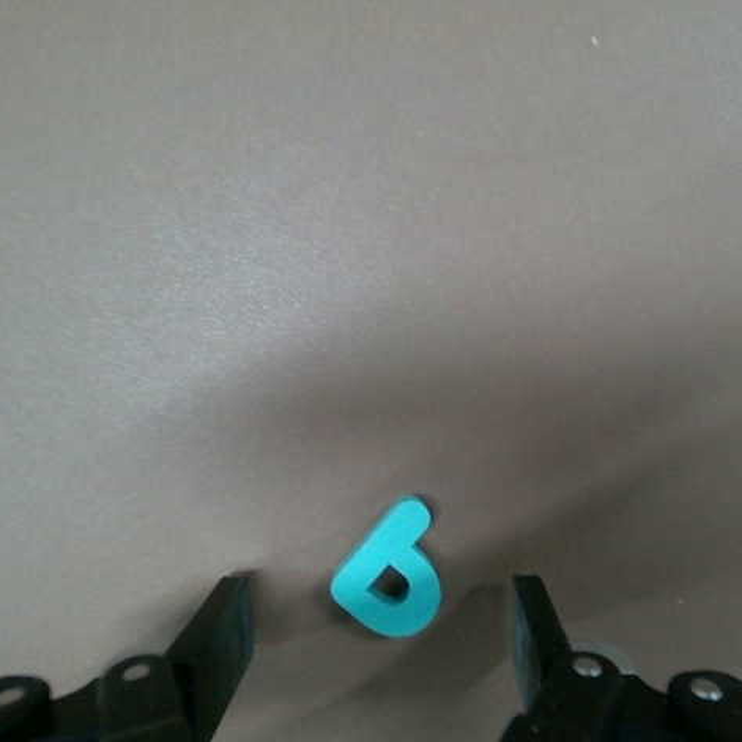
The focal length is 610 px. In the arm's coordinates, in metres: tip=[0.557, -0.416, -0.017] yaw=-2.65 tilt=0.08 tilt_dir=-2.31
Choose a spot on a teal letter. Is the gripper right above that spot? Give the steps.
Teal letter: pixel (388, 571)
Spot straight below the gripper: (380, 601)
Gap right in the image: about 0.002 m
Gap up in the image: about 0.012 m
Image right, in the arm's axes = (cos(yaw), sin(yaw)) = (cos(-2.65), sin(-2.65)) = (-0.882, -0.472)
Image up, in the arm's axes = (-sin(yaw), cos(yaw)) = (0.472, -0.882)
Move = gap right * image right + gap up * image up = 0.002 * (-0.882, -0.472) + 0.012 * (0.472, -0.882) = (0.004, -0.012) m
Target = tip + move = (0.557, -0.416) + (0.004, -0.012) = (0.561, -0.428) m
Length of the move = sqrt(0.004^2 + (-0.012)^2) = 0.013 m
Lined up (within 0.02 m)? 0.013 < 0.02, so yes
